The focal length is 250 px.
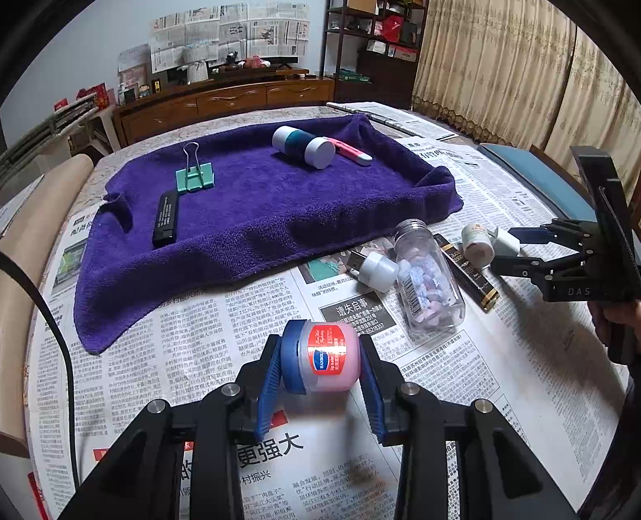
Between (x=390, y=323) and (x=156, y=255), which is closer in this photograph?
(x=156, y=255)

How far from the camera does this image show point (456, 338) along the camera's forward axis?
0.493 feet

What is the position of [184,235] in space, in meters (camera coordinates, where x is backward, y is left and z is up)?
(-0.193, 0.116, 0.023)

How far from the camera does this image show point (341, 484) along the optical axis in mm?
88

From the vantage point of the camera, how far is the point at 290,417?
0.113 m

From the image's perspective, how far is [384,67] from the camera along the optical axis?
6.451 ft

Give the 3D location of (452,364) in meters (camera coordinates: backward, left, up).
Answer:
(-0.137, -0.086, -0.066)

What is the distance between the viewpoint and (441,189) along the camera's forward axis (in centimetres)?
21.5

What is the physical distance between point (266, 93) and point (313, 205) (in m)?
2.067

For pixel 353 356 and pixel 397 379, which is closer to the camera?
pixel 397 379

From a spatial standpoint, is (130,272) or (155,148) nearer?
(130,272)

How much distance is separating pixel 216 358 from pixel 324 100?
2.353 m

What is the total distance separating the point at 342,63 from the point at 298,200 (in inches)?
107.60

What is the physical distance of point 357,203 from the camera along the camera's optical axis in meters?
0.180

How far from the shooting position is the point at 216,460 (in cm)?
4.2

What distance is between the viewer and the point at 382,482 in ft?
0.292

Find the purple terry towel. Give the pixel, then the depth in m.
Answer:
(257,206), 0.221 m

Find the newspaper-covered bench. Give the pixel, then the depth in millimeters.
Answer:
[159, 362], 123 millimeters

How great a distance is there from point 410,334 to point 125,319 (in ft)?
0.643
